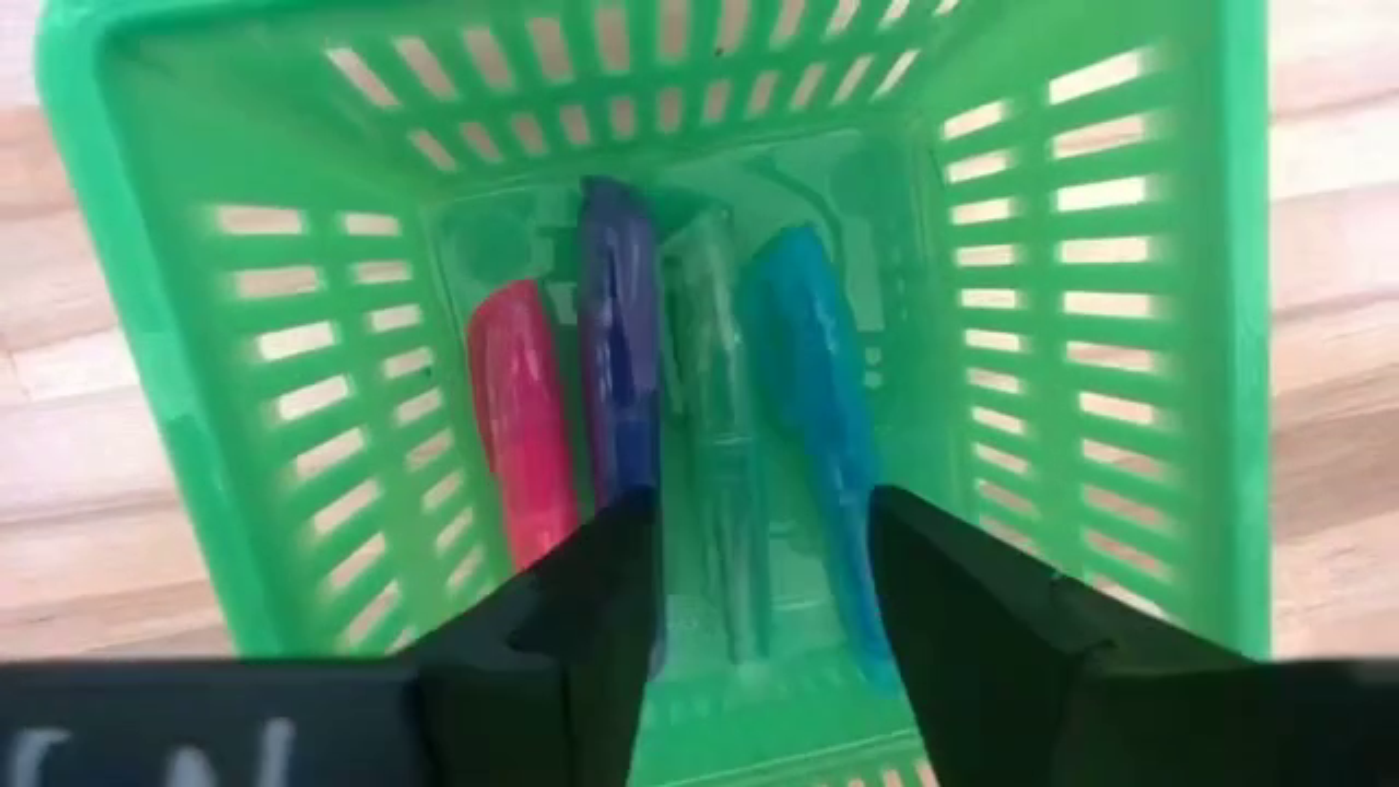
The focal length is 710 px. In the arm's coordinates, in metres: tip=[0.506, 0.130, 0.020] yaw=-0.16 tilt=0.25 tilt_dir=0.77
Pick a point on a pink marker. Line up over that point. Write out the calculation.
Pink marker: pixel (516, 394)
Where the gripper would land: (749, 495)
Error right in the picture ≈ -0.040 m
Error up in the picture ≈ 0.019 m
Picture right, in the arm's axes = (cos(yaw), sin(yaw)) = (cos(-0.16), sin(-0.16)) = (0.987, -0.159)
Picture up, in the arm's axes = (-sin(yaw), cos(yaw)) = (0.159, 0.987)
Move = error right · picture right + error up · picture up = -0.040 · (0.987, -0.159) + 0.019 · (0.159, 0.987) = (-0.036, 0.025) m
Target = tip + move = (0.506, 0.130) + (-0.036, 0.025) = (0.470, 0.155) m
Length of the move = √((-0.036)² + 0.025²) = 0.044 m
Lined up before moving (within 0.02 m)? 0.044 ≥ 0.02, so no
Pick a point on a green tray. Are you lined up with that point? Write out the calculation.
Green tray: pixel (333, 149)
Where the gripper would land: (749, 495)
Error right in the picture ≈ -0.058 m
Error up in the picture ≈ 0.053 m
Picture right, in the arm's axes = (cos(yaw), sin(yaw)) = (cos(-0.16), sin(-0.16)) = (0.987, -0.159)
Picture up, in the arm's axes = (-sin(yaw), cos(yaw)) = (0.159, 0.987)
Move = error right · picture right + error up · picture up = -0.058 · (0.987, -0.159) + 0.053 · (0.159, 0.987) = (-0.049, 0.062) m
Target = tip + move = (0.506, 0.130) + (-0.049, 0.062) = (0.457, 0.192) m
Length of the move = √((-0.049)² + 0.062²) = 0.079 m
Lined up (within 0.02 m)? 0.079 ≥ 0.02, so no
